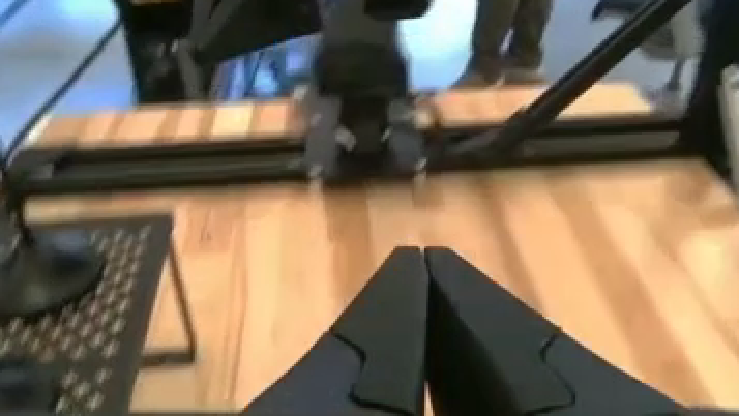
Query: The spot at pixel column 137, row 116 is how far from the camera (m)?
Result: about 0.836 m
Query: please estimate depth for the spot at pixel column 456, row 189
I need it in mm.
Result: about 697 mm
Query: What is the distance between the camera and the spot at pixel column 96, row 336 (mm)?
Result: about 359 mm
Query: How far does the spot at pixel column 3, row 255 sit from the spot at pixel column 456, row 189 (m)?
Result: about 0.428 m
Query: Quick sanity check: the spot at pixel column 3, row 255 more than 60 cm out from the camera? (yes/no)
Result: no
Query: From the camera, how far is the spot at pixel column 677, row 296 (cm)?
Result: about 56.1 cm
